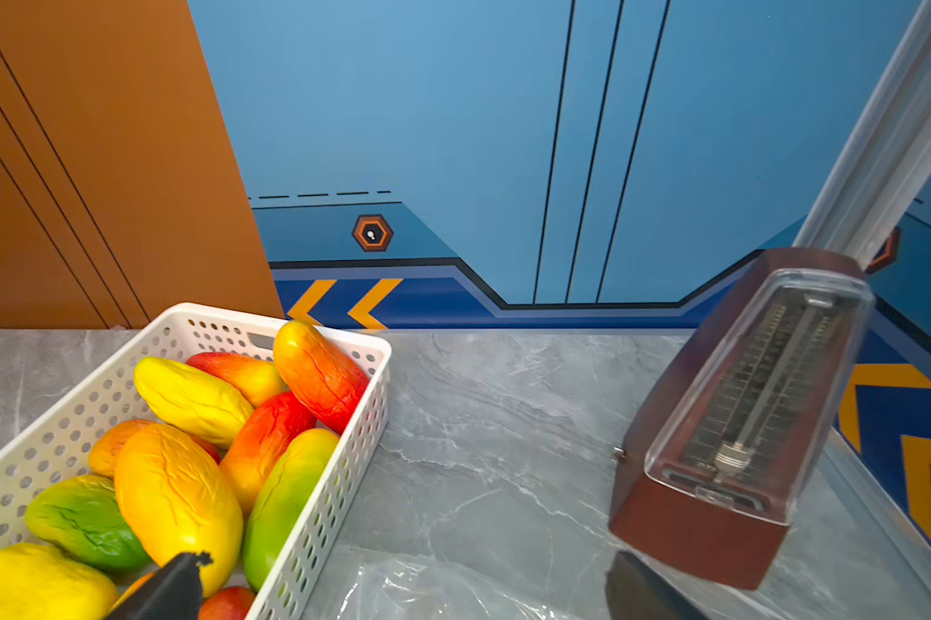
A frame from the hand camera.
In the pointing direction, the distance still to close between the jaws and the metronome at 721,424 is 13 cm.
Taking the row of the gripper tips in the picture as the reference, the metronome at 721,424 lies above it.
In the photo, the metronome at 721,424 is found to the right of the gripper.
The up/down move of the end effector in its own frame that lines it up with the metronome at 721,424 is 6 cm down.
